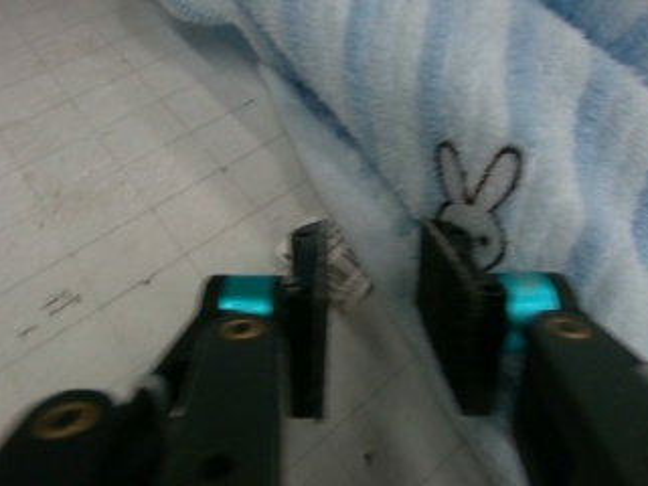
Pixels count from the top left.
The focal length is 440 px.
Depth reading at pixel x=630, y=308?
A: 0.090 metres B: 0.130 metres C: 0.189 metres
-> A
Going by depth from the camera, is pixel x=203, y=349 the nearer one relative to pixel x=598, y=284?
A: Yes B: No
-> A
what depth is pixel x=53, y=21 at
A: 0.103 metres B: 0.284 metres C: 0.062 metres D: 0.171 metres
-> D
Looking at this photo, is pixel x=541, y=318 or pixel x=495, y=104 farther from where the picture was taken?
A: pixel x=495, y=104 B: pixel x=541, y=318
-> A
